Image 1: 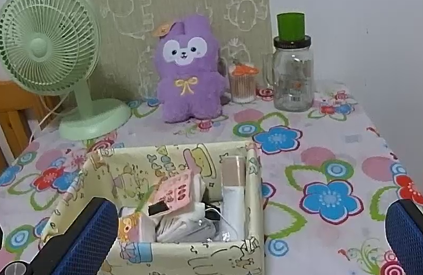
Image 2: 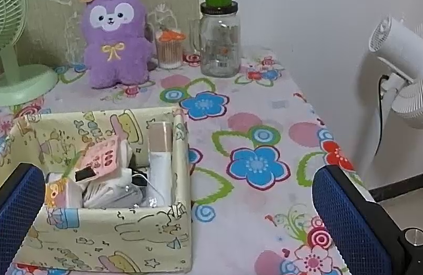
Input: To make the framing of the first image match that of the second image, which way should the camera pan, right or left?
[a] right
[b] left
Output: a
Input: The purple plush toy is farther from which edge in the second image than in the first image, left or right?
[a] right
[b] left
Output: a
